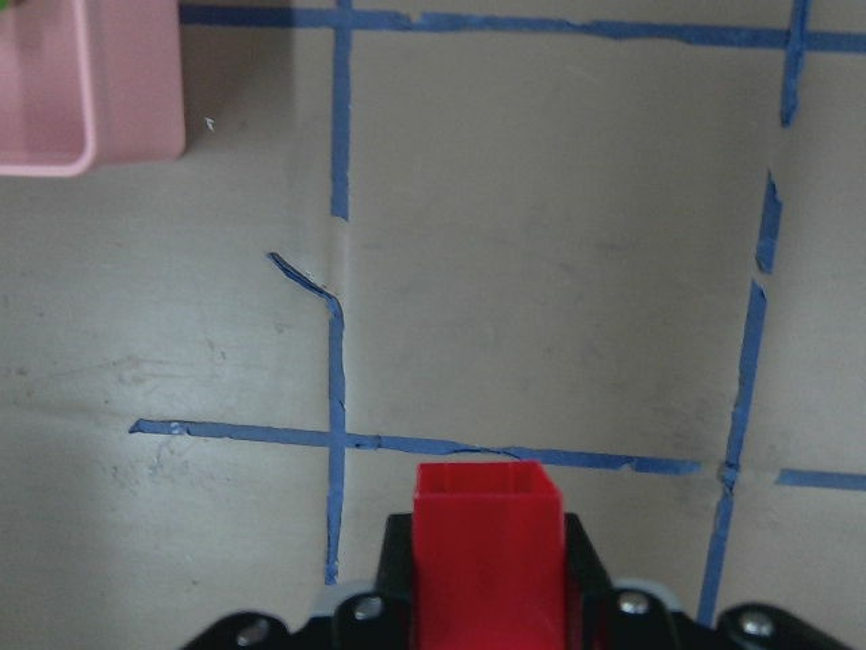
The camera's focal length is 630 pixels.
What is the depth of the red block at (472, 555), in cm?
13.4
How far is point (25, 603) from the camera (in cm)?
43.5
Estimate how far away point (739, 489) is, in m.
0.378
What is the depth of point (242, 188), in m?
0.359
